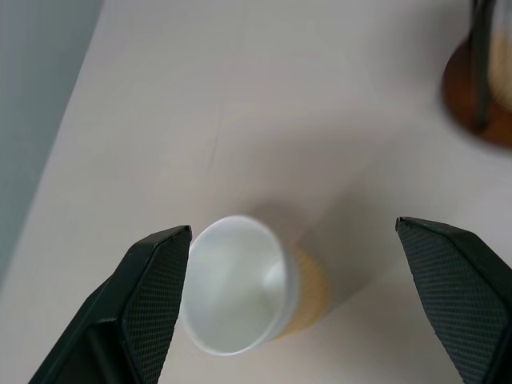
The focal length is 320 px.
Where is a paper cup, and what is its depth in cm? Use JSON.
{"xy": [253, 291], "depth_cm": 22.4}
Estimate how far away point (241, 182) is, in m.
0.288
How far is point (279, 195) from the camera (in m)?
0.264
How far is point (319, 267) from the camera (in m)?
0.230
